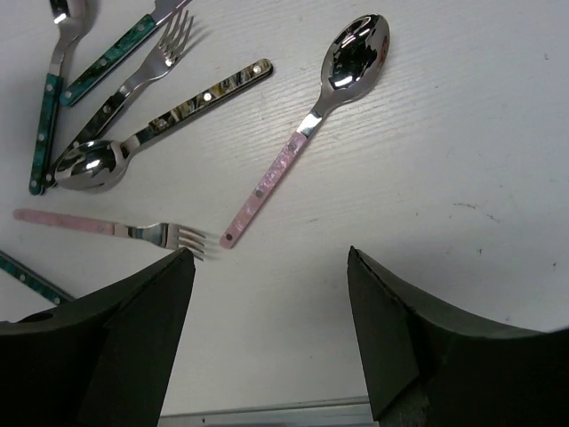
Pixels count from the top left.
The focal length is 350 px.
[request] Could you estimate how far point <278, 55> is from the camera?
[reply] Depth: 27.7 centimeters.
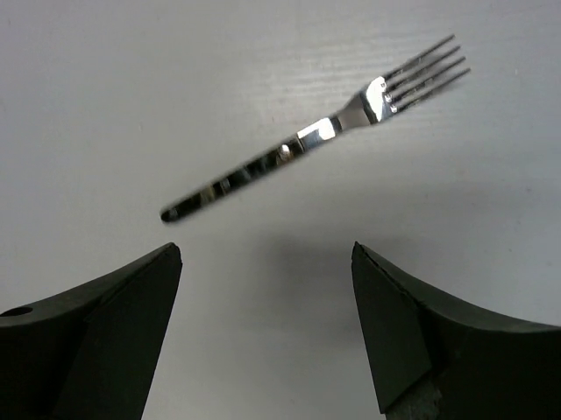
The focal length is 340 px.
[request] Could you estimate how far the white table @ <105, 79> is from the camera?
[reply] Depth: 24.4 centimeters.
